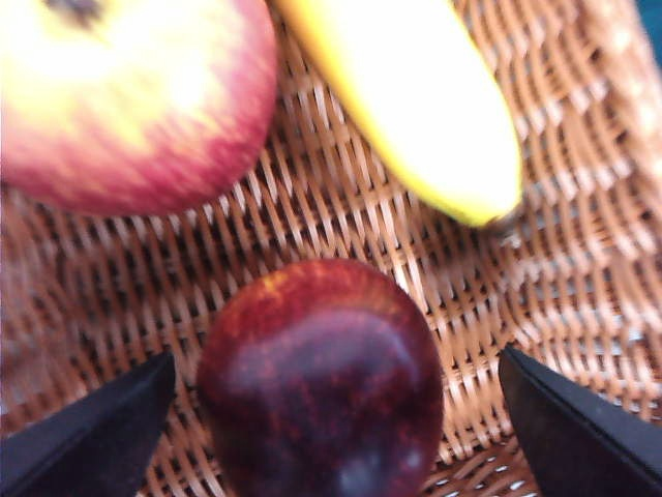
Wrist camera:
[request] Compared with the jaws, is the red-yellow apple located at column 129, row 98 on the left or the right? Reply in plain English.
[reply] Relative to my fingers, the red-yellow apple located at column 129, row 98 is on my left.
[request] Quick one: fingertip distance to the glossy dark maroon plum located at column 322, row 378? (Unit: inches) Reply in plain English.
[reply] The gap between the jaw tips and the glossy dark maroon plum located at column 322, row 378 is about 1.2 in.
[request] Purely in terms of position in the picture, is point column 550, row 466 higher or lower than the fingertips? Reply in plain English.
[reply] Point column 550, row 466 is lower in the picture.
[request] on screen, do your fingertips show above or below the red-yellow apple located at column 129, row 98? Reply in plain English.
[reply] The fingertips appear below the red-yellow apple located at column 129, row 98 in the 2D image.
